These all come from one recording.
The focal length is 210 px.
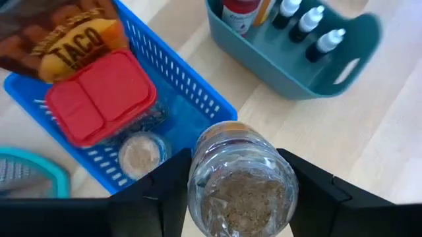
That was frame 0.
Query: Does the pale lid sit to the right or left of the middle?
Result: left
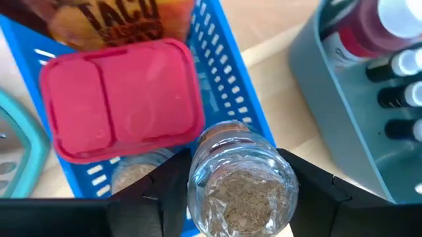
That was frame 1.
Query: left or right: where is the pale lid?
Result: right
